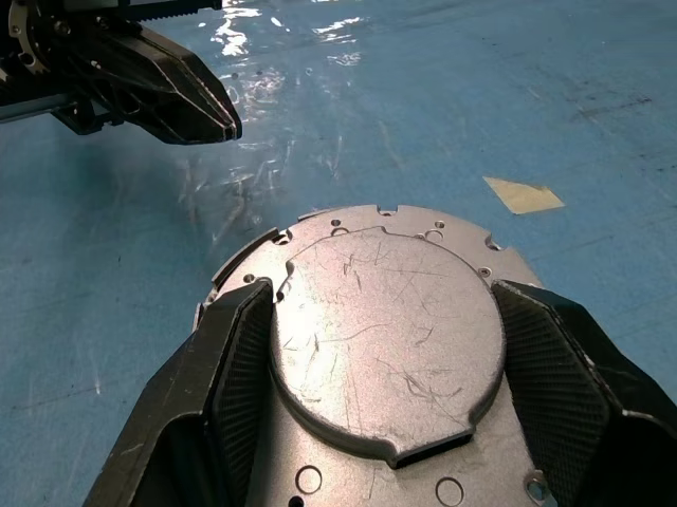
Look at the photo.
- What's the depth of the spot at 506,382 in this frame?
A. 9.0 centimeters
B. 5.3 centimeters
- A
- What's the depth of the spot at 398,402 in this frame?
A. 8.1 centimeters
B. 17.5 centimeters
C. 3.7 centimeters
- A
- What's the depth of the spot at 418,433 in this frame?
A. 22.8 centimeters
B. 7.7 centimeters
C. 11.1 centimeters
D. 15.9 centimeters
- B
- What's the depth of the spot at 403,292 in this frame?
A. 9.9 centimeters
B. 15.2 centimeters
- A
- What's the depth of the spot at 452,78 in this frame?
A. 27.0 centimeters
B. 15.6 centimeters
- A
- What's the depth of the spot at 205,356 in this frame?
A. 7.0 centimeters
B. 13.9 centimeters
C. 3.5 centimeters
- A
